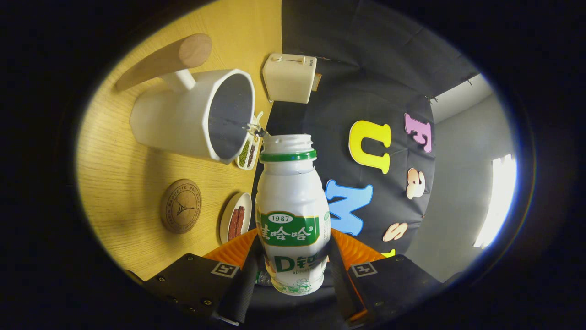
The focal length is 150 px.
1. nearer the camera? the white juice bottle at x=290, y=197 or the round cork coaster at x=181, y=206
The white juice bottle
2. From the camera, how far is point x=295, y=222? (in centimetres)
8.7 centimeters
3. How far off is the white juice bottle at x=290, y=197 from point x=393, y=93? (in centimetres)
135.5 centimeters
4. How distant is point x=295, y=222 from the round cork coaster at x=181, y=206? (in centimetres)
21.3 centimeters
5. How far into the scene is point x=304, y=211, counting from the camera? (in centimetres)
8.9 centimeters
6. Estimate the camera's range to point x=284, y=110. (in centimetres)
82.4 centimeters
